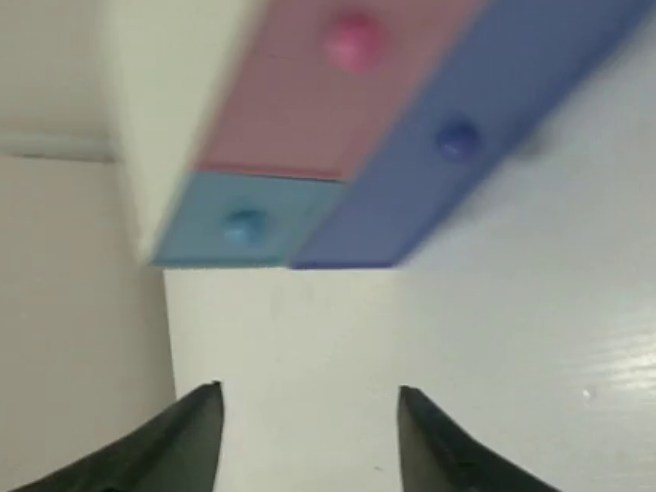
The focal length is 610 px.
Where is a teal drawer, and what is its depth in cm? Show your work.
Position in the image: (232, 220)
Opposite edges: (170, 219), (321, 219)
Size in pixels = 321 - 170 = 151 px
True size ≈ 7.7 cm
Depth = focal length · true size / size in pixels = 610 · 7.7 / 151 = 31.1 cm
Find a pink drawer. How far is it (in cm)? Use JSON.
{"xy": [302, 118], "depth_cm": 24.4}
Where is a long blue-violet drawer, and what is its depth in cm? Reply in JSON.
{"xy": [562, 11], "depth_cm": 23.0}
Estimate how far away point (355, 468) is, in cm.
43.7
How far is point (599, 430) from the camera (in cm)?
27.0
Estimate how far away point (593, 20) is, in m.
0.239
